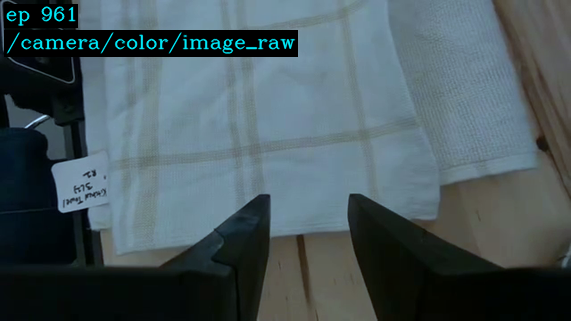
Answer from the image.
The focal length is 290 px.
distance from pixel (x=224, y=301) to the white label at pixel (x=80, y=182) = 21 centimetres
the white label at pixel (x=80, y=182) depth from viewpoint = 20 centimetres
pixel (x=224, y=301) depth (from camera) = 5 centimetres
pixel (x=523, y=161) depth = 16 centimetres
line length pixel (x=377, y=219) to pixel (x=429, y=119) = 12 centimetres
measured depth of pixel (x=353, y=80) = 18 centimetres
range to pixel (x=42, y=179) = 22 centimetres
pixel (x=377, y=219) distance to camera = 8 centimetres
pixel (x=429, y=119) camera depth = 17 centimetres
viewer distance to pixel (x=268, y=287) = 18 centimetres
